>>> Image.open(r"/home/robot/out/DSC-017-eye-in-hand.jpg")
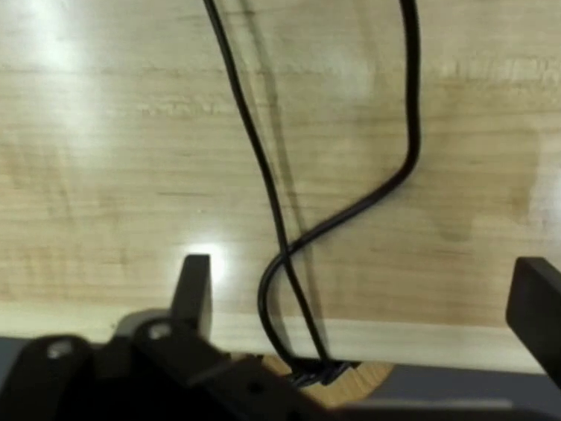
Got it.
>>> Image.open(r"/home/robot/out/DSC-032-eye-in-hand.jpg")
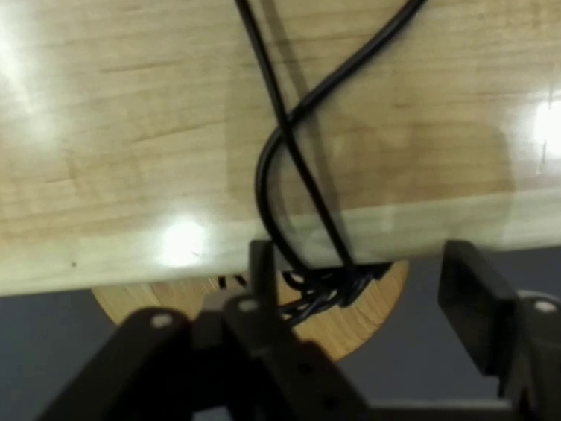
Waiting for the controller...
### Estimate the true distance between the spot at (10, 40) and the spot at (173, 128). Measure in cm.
5.0 cm

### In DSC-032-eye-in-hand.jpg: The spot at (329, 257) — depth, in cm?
17.3 cm

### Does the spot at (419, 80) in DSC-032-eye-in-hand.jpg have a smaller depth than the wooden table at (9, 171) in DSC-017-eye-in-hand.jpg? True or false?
true

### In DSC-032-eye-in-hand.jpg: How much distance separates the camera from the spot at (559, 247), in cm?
16.7 cm

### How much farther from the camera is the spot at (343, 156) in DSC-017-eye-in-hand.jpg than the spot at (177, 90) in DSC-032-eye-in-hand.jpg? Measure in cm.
3.5 cm

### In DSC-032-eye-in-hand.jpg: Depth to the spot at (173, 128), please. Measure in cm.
15.9 cm

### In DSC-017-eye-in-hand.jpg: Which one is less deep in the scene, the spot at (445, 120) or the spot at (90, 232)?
the spot at (445, 120)

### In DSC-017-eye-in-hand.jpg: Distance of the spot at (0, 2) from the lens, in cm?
18.9 cm

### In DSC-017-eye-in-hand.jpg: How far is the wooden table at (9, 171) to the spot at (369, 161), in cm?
13.8 cm

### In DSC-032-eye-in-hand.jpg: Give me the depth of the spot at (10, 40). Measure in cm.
15.0 cm

